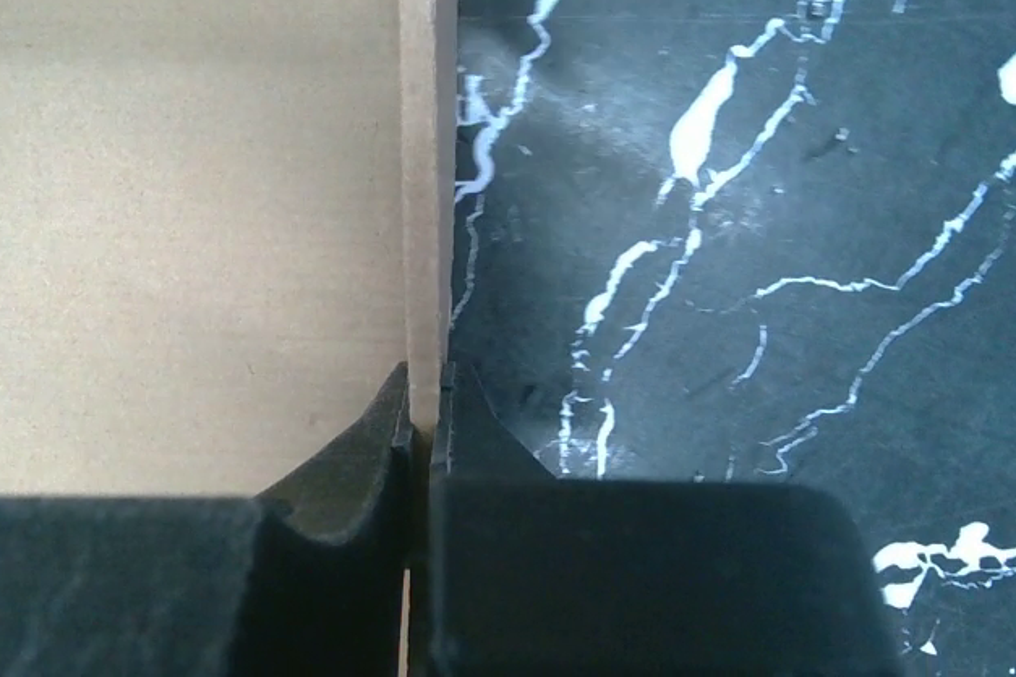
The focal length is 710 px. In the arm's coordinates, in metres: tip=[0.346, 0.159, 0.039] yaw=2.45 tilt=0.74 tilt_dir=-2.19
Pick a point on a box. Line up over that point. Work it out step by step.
Box: at (117, 101)
Spot straight below the gripper: (442, 355)
Offset right in the image ≈ -0.074 m
Offset up in the image ≈ 0.062 m
Image right, in the arm's axes = (cos(yaw), sin(yaw)) = (cos(2.45), sin(2.45)) = (-0.770, 0.638)
Image up, in the arm's axes = (-sin(yaw), cos(yaw)) = (-0.638, -0.770)
Move = offset right * image right + offset up * image up = -0.074 * (-0.770, 0.638) + 0.062 * (-0.638, -0.770) = (0.017, -0.095) m
Goal = tip + move = (0.346, 0.159) + (0.017, -0.095) = (0.363, 0.064) m
Length of the move = sqrt(0.017^2 + (-0.095)^2) = 0.097 m
Lined up already (within 0.02 m)? 0.097 >= 0.02, so no
